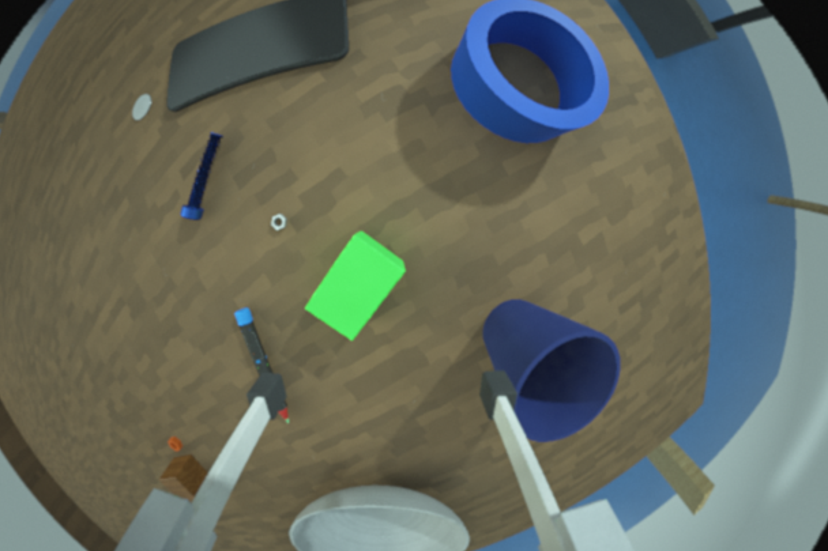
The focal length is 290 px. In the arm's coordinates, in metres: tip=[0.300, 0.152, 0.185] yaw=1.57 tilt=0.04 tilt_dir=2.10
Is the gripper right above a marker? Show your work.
Marker: at (256, 348)
Going straight down, the gripper lands at: (384, 310)
Gap right in the image ≈ -0.102 m
Gap up in the image ≈ -0.024 m
Image right, in the arm's axes = (cos(yaw), sin(yaw)) = (cos(1.57), sin(1.57)) = (0.001, 1.000)
Image up, in the arm's axes = (-sin(yaw), cos(yaw)) = (-1.000, 0.001)
Move = gap right · image right + gap up · image up = -0.102 · (0.001, 1.000) + (-0.024) · (-1.000, 0.001) = (0.024, -0.102) m
Goal = tip + move = (0.300, 0.152) + (0.024, -0.102) = (0.324, 0.050) m
Distance to move = √(0.024² + (-0.102)²) = 0.105 m
Lined up (within 0.02 m)? 0.105 ≥ 0.02, so no
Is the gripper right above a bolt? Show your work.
Bolt: at (200, 180)
Going straight down, the gripper lands at: (384, 310)
Gap right in the image ≈ -0.131 m
Gap up in the image ≈ 0.108 m
Image right, in the arm's axes = (cos(yaw), sin(yaw)) = (cos(1.57), sin(1.57)) = (0.001, 1.000)
Image up, in the arm's axes = (-sin(yaw), cos(yaw)) = (-1.000, 0.001)
Move = gap right · image right + gap up · image up = -0.131 · (0.001, 1.000) + 0.108 · (-1.000, 0.001) = (-0.108, -0.131) m
Goal = tip + move = (0.300, 0.152) + (-0.108, -0.131) = (0.192, 0.021) m
Distance to move = √((-0.108)² + (-0.131)²) = 0.170 m
Lined up (within 0.02 m)? 0.170 ≥ 0.02, so no
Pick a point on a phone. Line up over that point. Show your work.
Phone: at (259, 46)
Going straight down, the gripper lands at: (384, 310)
Gap right in the image ≈ -0.089 m
Gap up in the image ≈ 0.211 m
Image right, in the arm's axes = (cos(yaw), sin(yaw)) = (cos(1.57), sin(1.57)) = (0.001, 1.000)
Image up, in the arm's axes = (-sin(yaw), cos(yaw)) = (-1.000, 0.001)
Move = gap right · image right + gap up · image up = -0.089 · (0.001, 1.000) + 0.211 · (-1.000, 0.001) = (-0.211, -0.089) m
Goal = tip + move = (0.300, 0.152) + (-0.211, -0.089) = (0.089, 0.063) m
Distance to move = √((-0.211)² + (-0.089)²) = 0.229 m
Lined up before moving (within 0.02 m)? 0.229 ≥ 0.02, so no
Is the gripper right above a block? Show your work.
Block: at (356, 285)
Going straight down, the gripper lands at: (384, 310)
Gap right in the image ≈ -0.015 m
Gap up in the image ≈ 0.029 m
Image right, in the arm's axes = (cos(yaw), sin(yaw)) = (cos(1.57), sin(1.57)) = (0.001, 1.000)
Image up, in the arm's axes = (-sin(yaw), cos(yaw)) = (-1.000, 0.001)
Move = gap right · image right + gap up · image up = -0.015 · (0.001, 1.000) + 0.029 · (-1.000, 0.001) = (-0.029, -0.015) m
Goal = tip + move = (0.300, 0.152) + (-0.029, -0.015) = (0.271, 0.137) m
Distance to move = √((-0.029)² + (-0.015)²) = 0.033 m
Lined up (within 0.02 m)? 0.033 ≥ 0.02, so no
